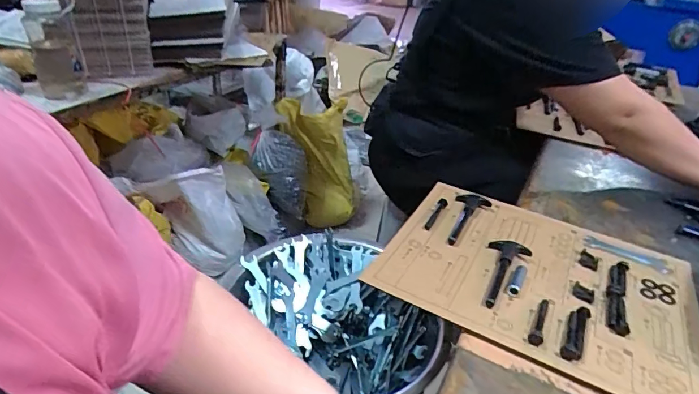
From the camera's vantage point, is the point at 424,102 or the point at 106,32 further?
the point at 106,32

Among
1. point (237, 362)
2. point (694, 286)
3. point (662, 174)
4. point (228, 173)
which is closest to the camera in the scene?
point (237, 362)

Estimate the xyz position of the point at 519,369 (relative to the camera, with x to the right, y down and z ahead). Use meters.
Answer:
(0.177, 0.179, 0.463)

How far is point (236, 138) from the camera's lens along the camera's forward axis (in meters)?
1.948

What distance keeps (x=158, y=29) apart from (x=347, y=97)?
156.4 cm

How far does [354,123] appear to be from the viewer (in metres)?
2.741

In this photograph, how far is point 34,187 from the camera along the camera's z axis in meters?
0.181

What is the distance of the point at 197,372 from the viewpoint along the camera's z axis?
0.320 meters

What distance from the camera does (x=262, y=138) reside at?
184.3 centimetres

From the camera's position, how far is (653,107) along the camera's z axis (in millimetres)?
763

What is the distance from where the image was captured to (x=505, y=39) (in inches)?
33.32

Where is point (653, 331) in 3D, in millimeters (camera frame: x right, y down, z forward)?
(360, 159, 528)

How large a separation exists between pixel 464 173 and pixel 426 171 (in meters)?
0.089

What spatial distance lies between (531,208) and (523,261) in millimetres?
164

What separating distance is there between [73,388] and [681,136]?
951 millimetres

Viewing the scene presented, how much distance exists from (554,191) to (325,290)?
0.452 m

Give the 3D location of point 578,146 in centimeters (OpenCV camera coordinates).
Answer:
(50.8, -11.2, 98.9)

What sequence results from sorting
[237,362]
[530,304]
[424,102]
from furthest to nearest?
[424,102] → [530,304] → [237,362]

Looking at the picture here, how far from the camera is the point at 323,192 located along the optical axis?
2.076m

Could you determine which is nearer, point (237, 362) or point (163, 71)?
point (237, 362)

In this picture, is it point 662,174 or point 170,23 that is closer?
point 662,174

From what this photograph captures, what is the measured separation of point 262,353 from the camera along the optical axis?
1.103 ft

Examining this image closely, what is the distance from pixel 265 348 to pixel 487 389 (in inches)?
9.23
